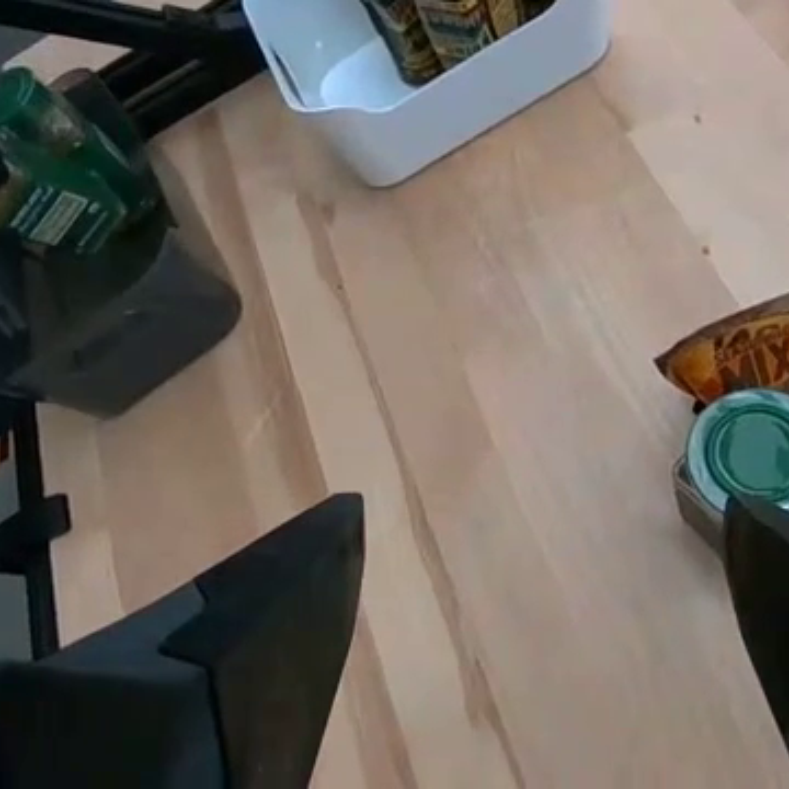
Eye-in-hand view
Starting from the centre of the picture, which direction leads away from the brown packet seen at [752, 349], left or right?
[1] right [2] left
2
If the green lid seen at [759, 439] is the target, which direction of camera turn would correct the aim, right or left?
[1] left [2] right
2
